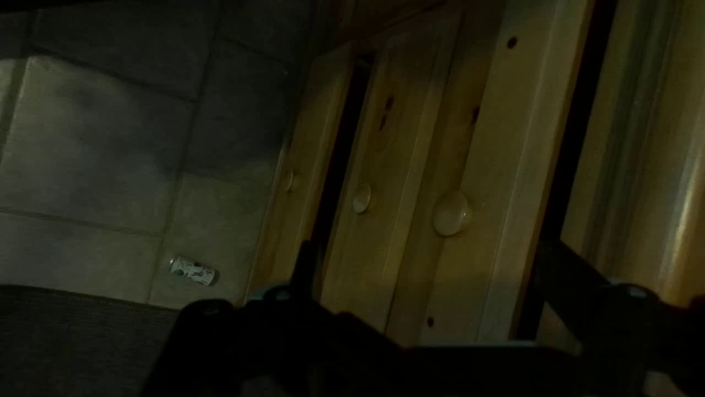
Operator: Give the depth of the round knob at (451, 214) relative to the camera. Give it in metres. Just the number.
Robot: 0.422
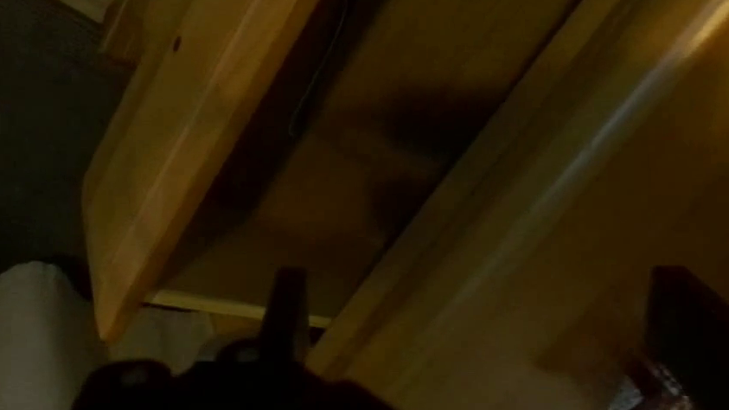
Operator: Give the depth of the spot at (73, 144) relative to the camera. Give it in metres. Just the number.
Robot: 1.096
